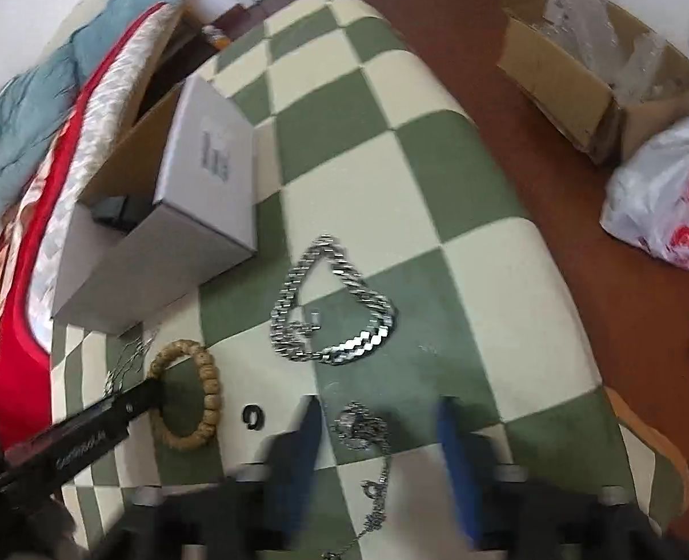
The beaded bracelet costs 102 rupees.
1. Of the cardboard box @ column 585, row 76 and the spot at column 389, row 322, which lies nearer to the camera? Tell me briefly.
The spot at column 389, row 322 is nearer the lens.
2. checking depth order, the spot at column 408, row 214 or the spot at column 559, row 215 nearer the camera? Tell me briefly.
Going with the spot at column 408, row 214.
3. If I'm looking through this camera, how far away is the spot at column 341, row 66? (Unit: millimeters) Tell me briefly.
I'd estimate 232 millimetres.
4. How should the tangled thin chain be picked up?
Gently, without pulling the knots tighter.
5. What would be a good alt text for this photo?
Chains and a beaded bracelet lie on a green and cream checkered surface beside an open box.
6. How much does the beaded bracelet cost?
102 rupees
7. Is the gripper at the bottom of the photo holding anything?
No, its fingers are open with nothing gripped between them.
